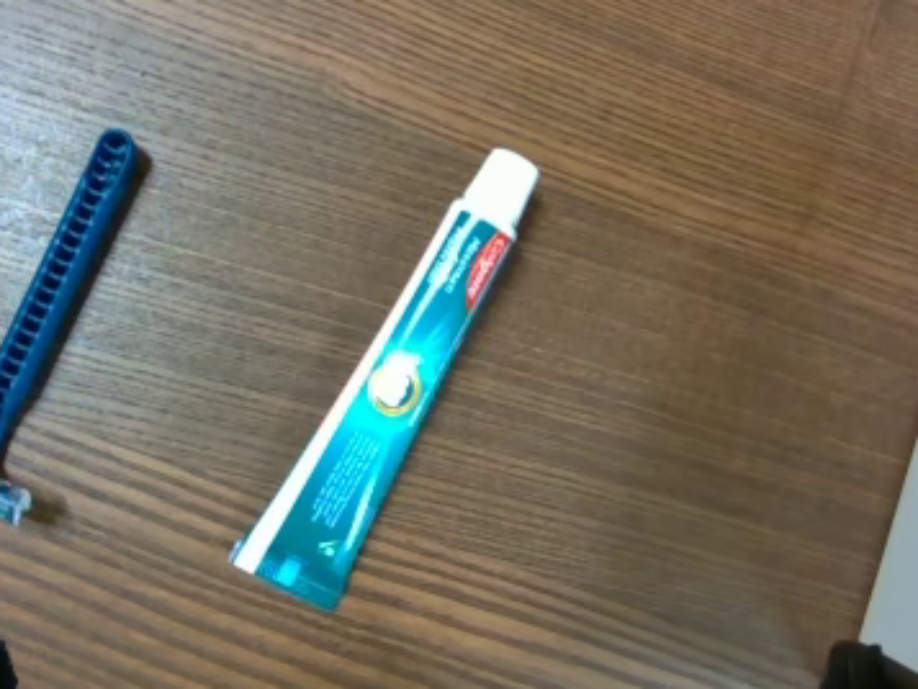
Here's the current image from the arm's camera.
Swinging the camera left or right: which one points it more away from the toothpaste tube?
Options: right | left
right
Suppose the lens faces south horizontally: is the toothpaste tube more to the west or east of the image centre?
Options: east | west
east
